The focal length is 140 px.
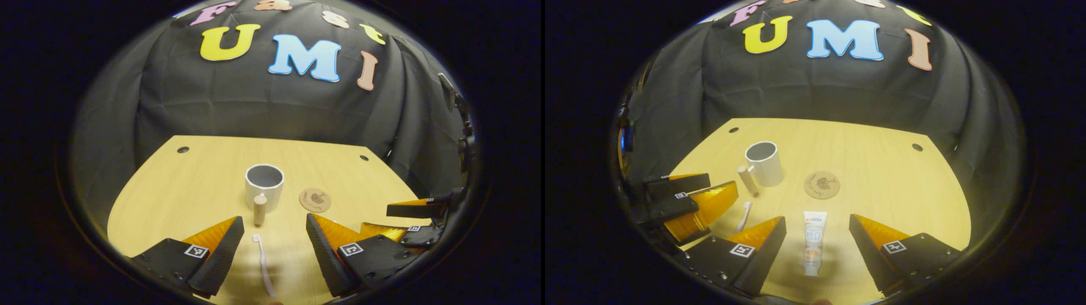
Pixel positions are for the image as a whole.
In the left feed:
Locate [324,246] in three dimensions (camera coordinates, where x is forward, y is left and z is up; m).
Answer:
(0.074, -0.039, -0.074)

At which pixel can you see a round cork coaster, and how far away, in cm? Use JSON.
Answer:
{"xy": [315, 199], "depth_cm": 34.7}

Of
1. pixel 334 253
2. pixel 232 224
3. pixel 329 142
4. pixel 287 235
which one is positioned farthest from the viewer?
pixel 329 142

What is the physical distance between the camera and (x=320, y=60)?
51.6 cm

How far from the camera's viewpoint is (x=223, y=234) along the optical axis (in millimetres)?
96

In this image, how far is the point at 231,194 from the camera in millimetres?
342

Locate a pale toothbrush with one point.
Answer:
[263,262]

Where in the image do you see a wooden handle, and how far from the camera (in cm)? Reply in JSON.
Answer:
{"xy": [260, 209], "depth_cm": 22.7}

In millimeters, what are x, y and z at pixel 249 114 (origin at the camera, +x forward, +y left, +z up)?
(686, 119, 266)

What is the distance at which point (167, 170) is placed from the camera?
0.383m

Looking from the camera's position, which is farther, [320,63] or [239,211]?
[320,63]

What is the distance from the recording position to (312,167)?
48.9 cm

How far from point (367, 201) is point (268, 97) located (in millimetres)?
686

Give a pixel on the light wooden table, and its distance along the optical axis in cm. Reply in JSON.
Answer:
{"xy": [190, 186], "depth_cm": 33.8}

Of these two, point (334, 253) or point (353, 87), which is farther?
point (353, 87)

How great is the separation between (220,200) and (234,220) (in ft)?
0.717

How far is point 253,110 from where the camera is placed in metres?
0.678

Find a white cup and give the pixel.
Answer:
[264,185]

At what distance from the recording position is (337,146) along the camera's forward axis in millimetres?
706

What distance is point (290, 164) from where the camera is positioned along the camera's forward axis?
497 millimetres

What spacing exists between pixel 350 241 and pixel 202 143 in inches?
25.82

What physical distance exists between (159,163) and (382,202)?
86.7 cm
